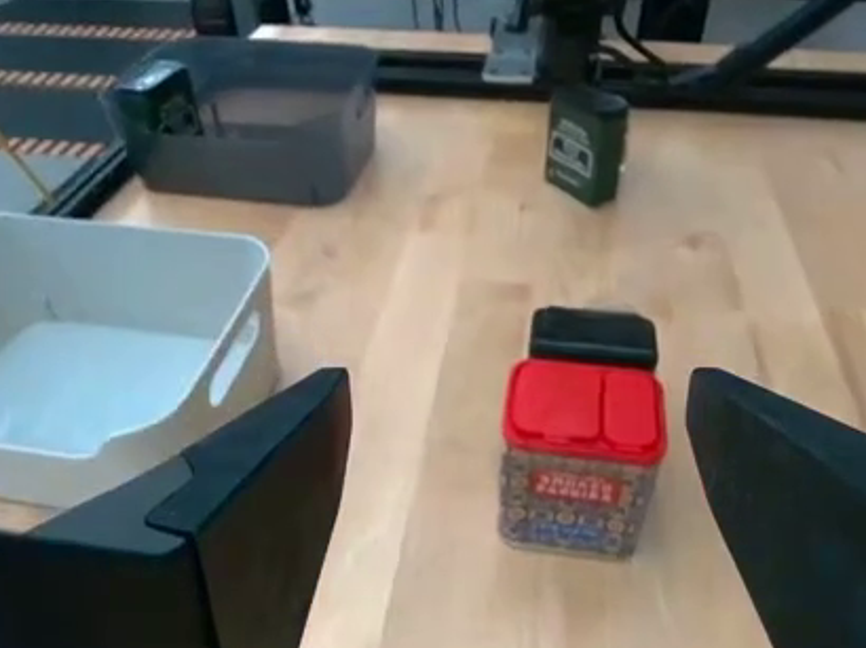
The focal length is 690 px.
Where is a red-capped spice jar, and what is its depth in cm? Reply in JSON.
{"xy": [586, 456], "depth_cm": 26.9}
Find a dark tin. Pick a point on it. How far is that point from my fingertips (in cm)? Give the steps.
Where the fingertips would meet: at (517, 408), depth ≈ 11.0 cm
Dark tin: at (594, 334), depth ≈ 31.0 cm
Ahead = object depth - fingertip depth = 31.0 - 11.0 = 20.0 cm
Right of the fingertips ≈ 5.4 cm
Down from the fingertips ≈ 0.1 cm
Straight-line distance = √(ahead² + right² + down²) = √(20.0² + 5.4² + 0.1²) = 20.7 cm
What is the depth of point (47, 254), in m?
0.402
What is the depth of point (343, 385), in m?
0.101
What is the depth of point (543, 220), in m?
0.523
